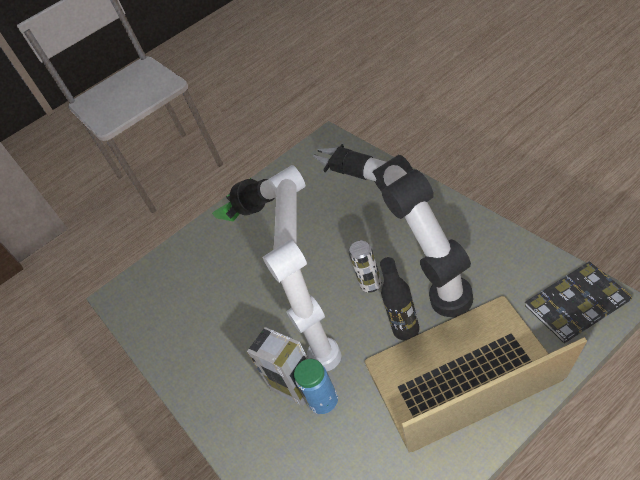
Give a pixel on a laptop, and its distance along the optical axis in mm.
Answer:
(463, 368), 1342 mm

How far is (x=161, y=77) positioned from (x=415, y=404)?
2.07 m

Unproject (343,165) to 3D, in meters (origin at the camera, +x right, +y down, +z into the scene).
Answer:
(0.060, -0.190, 1.674)

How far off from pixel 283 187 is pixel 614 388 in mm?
1218

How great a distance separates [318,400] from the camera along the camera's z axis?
1.32 meters

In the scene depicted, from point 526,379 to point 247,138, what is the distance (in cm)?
229.0

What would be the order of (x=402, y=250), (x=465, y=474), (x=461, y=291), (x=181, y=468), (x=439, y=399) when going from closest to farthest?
(x=465, y=474) → (x=439, y=399) → (x=461, y=291) → (x=402, y=250) → (x=181, y=468)

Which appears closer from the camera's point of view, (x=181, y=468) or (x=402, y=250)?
(x=402, y=250)

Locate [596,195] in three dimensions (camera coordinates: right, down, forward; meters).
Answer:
(1.012, -0.163, 2.407)

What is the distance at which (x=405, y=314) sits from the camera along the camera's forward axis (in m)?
1.37

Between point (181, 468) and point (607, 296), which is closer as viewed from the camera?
point (607, 296)

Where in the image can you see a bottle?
(398,302)

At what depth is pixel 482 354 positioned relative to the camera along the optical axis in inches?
53.25

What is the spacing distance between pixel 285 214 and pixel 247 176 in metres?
1.78

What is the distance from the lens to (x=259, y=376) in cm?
147.2

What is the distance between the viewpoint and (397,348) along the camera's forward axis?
1.42 metres

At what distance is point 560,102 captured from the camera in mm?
2794

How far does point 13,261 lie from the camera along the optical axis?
2.92m

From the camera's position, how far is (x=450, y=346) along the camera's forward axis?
1.39 metres
